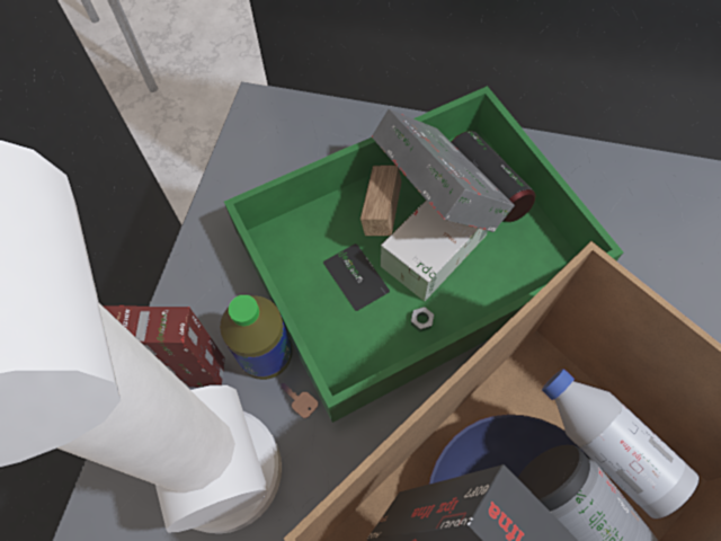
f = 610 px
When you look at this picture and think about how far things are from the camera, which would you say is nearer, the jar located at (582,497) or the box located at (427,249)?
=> The jar
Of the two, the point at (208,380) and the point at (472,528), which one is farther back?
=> The point at (208,380)
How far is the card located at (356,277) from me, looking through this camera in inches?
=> 31.6 inches
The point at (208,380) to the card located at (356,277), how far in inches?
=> 9.0 inches
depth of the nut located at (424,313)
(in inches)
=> 30.4 inches
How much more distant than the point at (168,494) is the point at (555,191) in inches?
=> 9.2 inches
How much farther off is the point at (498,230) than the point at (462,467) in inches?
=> 6.1 inches
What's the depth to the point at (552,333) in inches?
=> 29.1 inches
